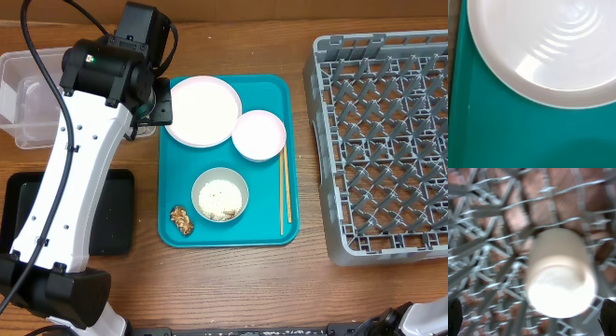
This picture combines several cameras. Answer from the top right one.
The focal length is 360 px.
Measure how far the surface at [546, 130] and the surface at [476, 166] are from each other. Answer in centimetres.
About 7.4 centimetres

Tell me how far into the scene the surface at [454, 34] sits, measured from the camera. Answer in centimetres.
About 33.4 centimetres

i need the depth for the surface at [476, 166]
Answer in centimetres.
About 33.6 centimetres

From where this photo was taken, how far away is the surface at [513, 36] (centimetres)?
About 33.7 centimetres

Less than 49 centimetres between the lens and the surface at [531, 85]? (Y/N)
Y

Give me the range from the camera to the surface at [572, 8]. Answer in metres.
About 0.348 metres

